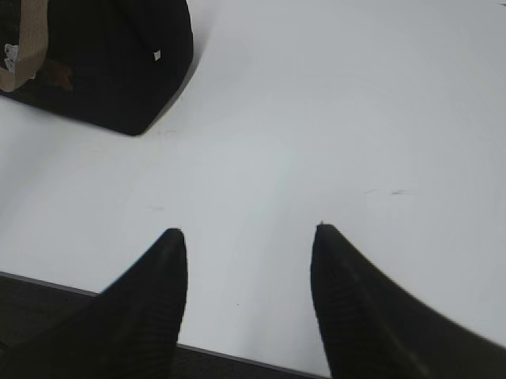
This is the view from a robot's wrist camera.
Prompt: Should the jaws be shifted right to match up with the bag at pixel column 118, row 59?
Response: nope

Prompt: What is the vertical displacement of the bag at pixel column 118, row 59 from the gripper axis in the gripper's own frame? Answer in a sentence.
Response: Seen from the wrist camera, the bag at pixel column 118, row 59 sits off the gripper axis vertically, at 1.6cm up.

